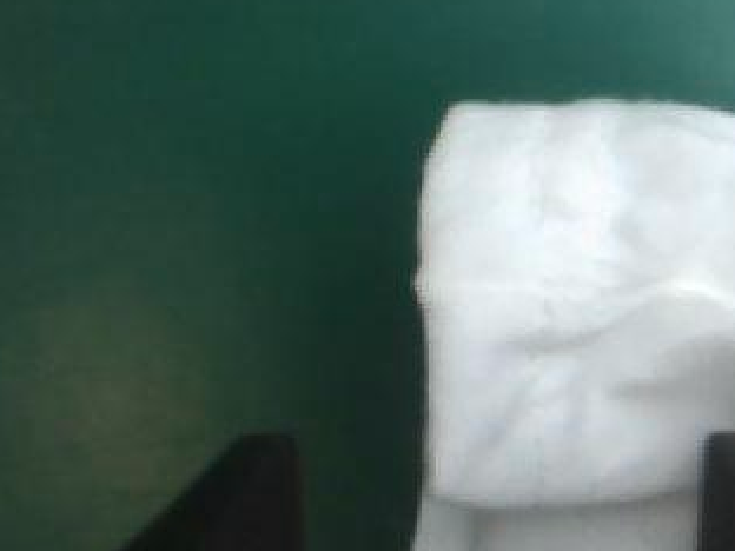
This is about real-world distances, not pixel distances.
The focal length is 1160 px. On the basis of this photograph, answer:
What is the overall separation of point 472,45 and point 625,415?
0.060 m

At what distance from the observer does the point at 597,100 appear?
15.6cm

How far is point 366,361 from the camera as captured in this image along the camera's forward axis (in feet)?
0.566

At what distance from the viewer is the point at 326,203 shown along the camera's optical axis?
16.8 centimetres

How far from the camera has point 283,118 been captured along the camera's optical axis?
0.166 meters

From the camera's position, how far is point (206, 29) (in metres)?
0.165

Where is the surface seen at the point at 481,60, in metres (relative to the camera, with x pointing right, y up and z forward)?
(0.016, 0.030, 0.158)

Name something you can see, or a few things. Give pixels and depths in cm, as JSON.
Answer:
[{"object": "white short-sleeved fabric T-shirt", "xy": [649, 387], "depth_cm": 12.2}]

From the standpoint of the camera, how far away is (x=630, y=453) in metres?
0.123

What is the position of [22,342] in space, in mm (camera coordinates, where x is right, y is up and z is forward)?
(-51, -10, 183)

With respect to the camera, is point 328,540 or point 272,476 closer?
point 272,476

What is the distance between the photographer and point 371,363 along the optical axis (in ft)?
0.566

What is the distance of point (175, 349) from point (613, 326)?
7.7cm

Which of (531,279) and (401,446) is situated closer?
(531,279)

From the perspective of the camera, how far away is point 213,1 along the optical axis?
164 mm

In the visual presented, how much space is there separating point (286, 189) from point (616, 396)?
0.065m

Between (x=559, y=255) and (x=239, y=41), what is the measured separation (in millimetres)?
63
